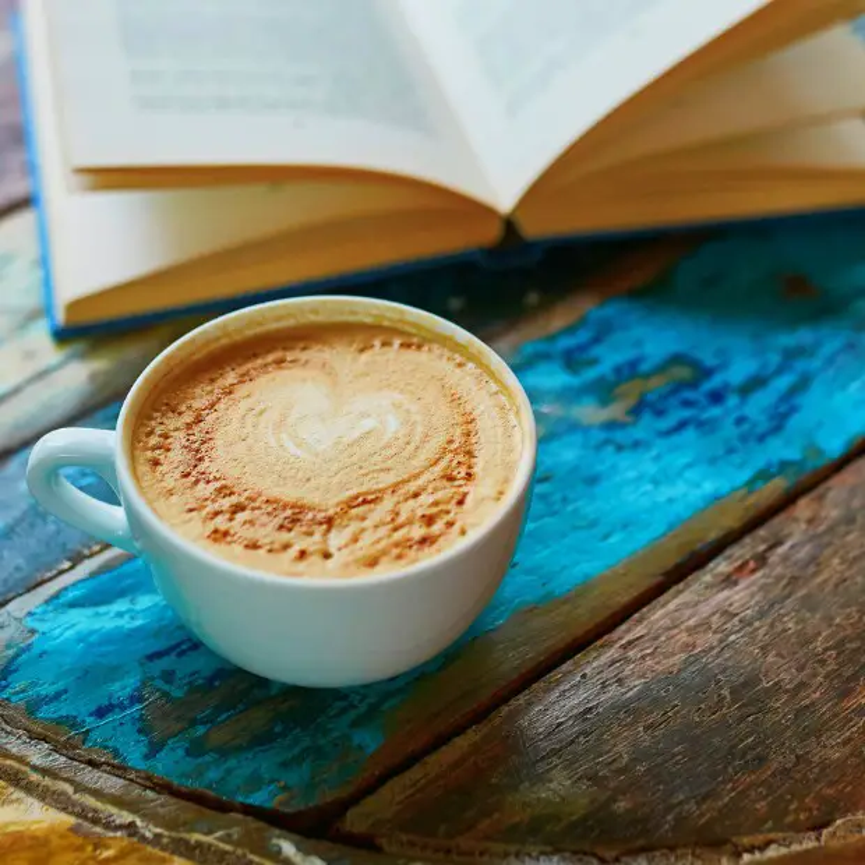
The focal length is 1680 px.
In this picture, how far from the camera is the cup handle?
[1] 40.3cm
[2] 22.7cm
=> [1]
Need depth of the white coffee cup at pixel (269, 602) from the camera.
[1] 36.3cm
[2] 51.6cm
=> [1]
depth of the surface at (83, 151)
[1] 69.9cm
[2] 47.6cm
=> [2]
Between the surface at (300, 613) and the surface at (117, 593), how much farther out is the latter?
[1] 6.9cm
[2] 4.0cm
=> [1]
